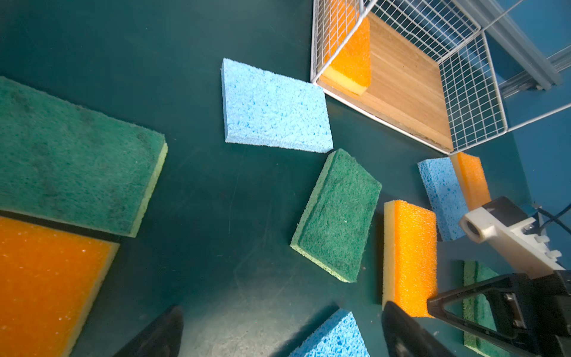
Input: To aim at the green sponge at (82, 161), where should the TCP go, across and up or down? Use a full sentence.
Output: To line the gripper up with the green sponge at (82, 161), it should move 12.4 cm to the left and 4.6 cm up.
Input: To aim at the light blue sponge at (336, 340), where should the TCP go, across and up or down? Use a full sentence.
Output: To line the gripper up with the light blue sponge at (336, 340), it should move 4.6 cm to the right and 9.9 cm down.
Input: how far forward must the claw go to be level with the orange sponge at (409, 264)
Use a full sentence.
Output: The axial distance from the jaws to the orange sponge at (409, 264) is 9.3 cm.
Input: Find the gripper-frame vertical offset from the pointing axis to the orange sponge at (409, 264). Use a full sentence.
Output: The gripper's vertical error to the orange sponge at (409, 264), expressed in its own frame, is 7.5 cm down.
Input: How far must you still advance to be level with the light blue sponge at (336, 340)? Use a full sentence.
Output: The light blue sponge at (336, 340) lies ahead of the gripper tips, along the gripper axis, by 3.7 cm.
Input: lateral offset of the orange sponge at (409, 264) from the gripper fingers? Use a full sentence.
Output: Measured left/right from the fingertips, the orange sponge at (409, 264) sits 13.5 cm to the right.
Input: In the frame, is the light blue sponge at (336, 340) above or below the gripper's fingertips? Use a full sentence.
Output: The light blue sponge at (336, 340) appears below the gripper's fingertips in the frame.
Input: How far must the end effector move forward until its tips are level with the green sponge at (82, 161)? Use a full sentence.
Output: Measured along the approach axis, the fingertips are short of the green sponge at (82, 161) by 5.5 cm.
